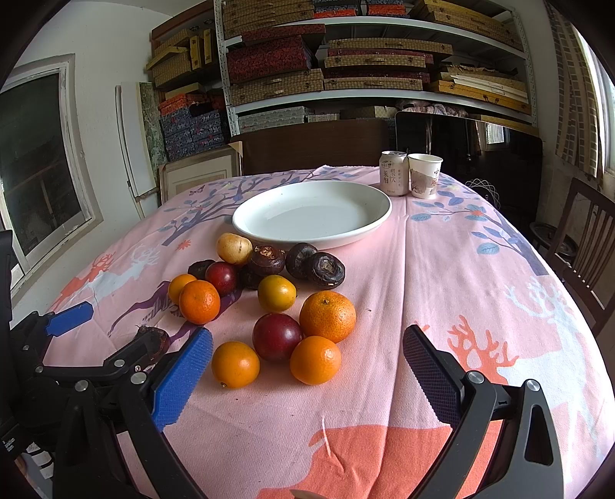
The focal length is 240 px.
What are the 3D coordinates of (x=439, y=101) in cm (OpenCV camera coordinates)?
(74.4, -91.3, 96.8)

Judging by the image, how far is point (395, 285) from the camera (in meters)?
0.243

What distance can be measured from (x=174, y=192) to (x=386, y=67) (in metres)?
1.503

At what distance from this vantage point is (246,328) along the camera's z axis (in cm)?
21.9

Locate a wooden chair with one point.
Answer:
(584, 246)

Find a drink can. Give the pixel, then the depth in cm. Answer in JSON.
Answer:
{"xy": [393, 173], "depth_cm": 43.7}

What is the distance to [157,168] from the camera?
4.418ft

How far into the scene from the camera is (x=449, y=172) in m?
1.019

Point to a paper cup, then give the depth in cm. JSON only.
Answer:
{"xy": [424, 175], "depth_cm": 40.4}

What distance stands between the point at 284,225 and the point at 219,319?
201mm

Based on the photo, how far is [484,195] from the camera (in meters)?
1.012

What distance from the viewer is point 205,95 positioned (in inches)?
55.00

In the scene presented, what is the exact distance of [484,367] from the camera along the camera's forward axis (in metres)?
0.141

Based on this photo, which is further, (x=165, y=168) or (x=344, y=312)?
(x=165, y=168)

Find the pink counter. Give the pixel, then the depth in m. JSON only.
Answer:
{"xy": [481, 292], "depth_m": 0.207}

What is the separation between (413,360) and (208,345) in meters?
0.098

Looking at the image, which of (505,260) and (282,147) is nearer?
(505,260)

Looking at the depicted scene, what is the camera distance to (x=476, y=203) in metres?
0.375

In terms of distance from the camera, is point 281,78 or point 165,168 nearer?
point 281,78

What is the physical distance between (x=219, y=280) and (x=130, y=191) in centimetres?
149.0

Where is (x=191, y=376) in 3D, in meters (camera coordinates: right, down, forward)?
(-0.049, 0.048, 0.083)
